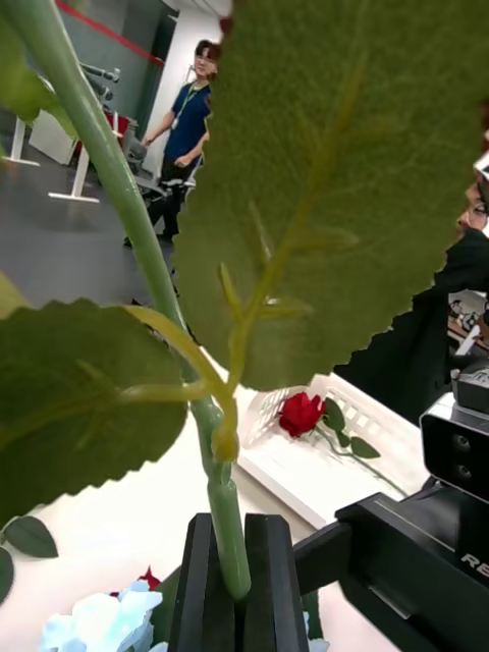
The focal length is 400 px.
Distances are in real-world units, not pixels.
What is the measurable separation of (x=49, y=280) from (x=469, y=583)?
109.65 inches

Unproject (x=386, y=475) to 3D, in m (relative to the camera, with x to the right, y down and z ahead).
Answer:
(0.267, 0.276, 0.735)

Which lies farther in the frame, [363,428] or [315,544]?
[363,428]

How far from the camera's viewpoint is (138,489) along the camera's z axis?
512 millimetres

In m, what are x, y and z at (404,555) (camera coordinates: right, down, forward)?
(0.083, 0.117, 0.201)

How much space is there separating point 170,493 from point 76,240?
10.598ft

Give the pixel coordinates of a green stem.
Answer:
(218, 503)

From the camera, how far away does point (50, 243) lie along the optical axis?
308.1cm

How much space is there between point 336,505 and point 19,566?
43.1cm

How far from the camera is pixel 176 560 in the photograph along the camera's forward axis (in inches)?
17.70

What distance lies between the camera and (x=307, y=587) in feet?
0.69

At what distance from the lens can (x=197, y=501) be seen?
532 mm

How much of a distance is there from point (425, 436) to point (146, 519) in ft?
1.28

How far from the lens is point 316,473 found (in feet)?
2.17

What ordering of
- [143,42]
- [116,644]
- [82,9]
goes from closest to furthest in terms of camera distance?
[116,644]
[82,9]
[143,42]

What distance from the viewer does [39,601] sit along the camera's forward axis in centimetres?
36.4

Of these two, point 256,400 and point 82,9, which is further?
point 82,9

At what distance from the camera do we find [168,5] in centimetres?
569.2
